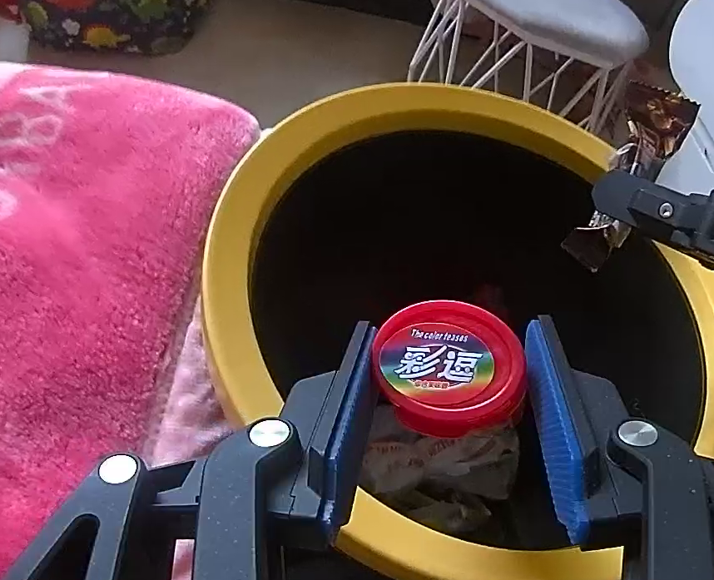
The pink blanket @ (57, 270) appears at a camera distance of 202 millimetres.
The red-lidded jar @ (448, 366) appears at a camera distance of 112 millimetres.
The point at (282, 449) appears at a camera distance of 83 millimetres.
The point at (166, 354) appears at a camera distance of 203 millimetres.
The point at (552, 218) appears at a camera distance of 318 millimetres.
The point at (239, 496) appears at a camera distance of 72 millimetres.
